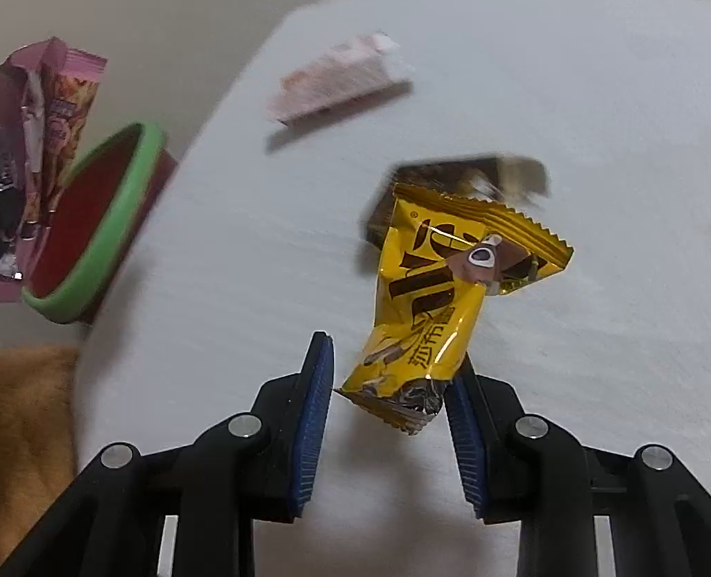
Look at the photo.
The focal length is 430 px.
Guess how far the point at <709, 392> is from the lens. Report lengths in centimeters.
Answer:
13.0cm
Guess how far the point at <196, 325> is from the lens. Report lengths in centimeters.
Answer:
26.8cm
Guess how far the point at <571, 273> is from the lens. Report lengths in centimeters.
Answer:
18.0cm
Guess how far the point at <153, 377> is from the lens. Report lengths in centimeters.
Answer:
26.6cm
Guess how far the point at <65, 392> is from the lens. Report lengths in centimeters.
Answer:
28.7cm
